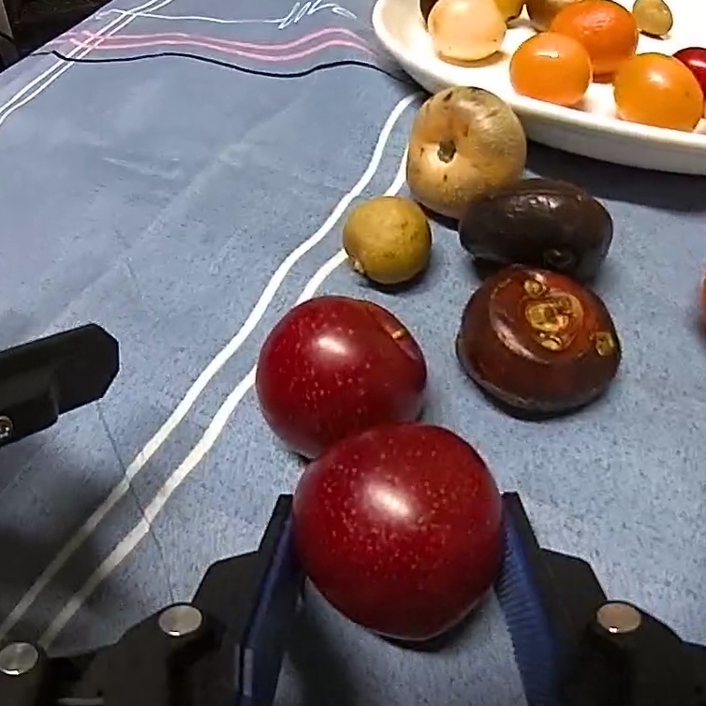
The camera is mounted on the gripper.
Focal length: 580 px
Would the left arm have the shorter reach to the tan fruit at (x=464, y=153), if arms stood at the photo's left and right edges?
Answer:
no
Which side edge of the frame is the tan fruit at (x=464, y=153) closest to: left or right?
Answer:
right
